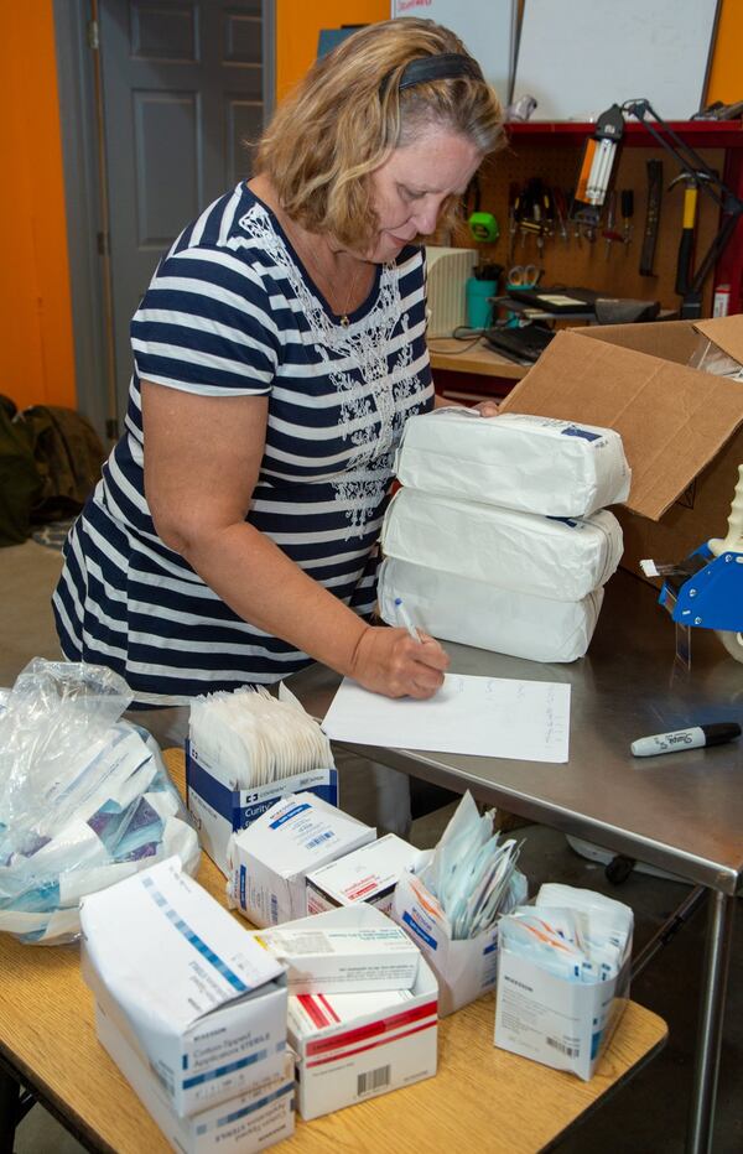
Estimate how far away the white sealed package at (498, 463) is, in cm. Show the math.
Opposite edges: (399, 444), (631, 483)
True size across the view: about 28.7 cm
Size in pixels = sqrt((631 - 399)^2 + (483 - 444)^2) = 235 px
Focal length: about 1140 px
Depth = focal length * true size / size in pixels = 1140 * 28.7 / 235 = 139.2 cm
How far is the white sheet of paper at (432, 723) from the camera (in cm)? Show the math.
Opposite edges: (329, 706), (569, 726)
True size across the view: about 27.2 cm
Size in pixels = sqrt((569 - 329)^2 + (726 - 706)^2) = 241 px
Depth = focal length * true size / size in pixels = 1140 * 27.2 / 241 = 128.7 cm
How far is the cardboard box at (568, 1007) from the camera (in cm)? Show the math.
Opposite edges: (496, 984), (621, 1013)
True size across the view: about 9.8 cm
Size in pixels = sqrt((621 - 496)^2 + (1013 - 984)^2) = 128 px
Depth = focal length * true size / size in pixels = 1140 * 9.8 / 128 = 87.3 cm
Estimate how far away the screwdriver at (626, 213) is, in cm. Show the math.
Opposite edges: (627, 188), (627, 244)
True size across the view: about 15.7 cm
Size in pixels = 244 - 188 = 56 px
Depth = focal length * true size / size in pixels = 1140 * 15.7 / 56 = 319.6 cm
